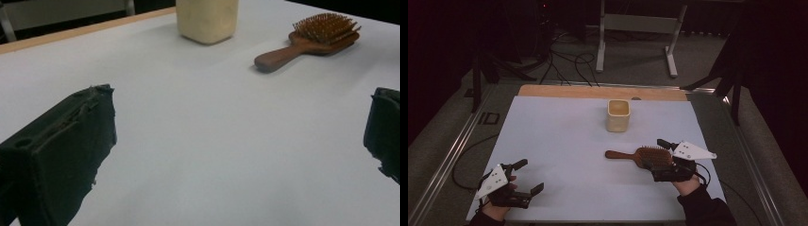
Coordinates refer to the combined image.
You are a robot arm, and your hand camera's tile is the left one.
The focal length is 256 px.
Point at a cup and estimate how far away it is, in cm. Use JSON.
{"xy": [206, 0], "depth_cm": 36.8}
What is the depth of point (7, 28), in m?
1.389
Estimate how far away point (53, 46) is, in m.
0.385
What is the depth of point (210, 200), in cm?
17.9
